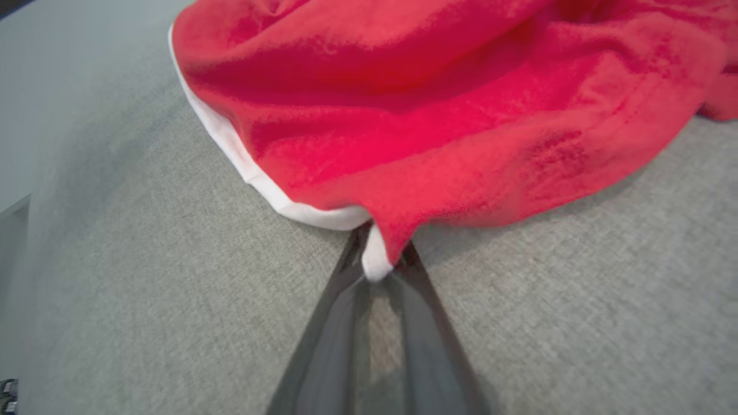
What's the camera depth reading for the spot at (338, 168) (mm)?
About 109 mm

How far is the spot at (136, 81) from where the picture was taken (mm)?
About 233 mm

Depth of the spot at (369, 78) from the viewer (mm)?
About 103 mm

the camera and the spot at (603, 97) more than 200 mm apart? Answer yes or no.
No

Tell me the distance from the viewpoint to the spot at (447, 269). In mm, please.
About 91 mm

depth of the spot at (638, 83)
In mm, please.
About 79 mm

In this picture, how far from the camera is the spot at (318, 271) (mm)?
About 100 mm

